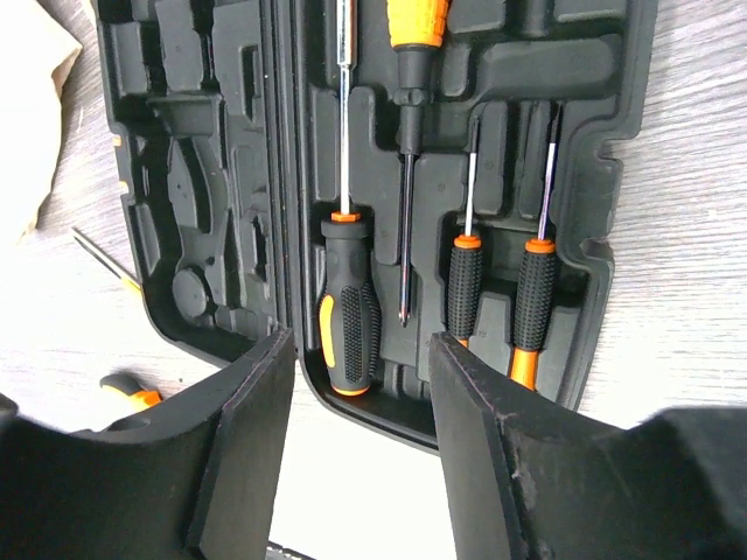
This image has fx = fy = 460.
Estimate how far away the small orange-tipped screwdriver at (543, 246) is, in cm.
16.9
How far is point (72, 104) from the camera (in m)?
0.376
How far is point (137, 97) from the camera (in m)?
0.293
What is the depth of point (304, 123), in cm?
21.7
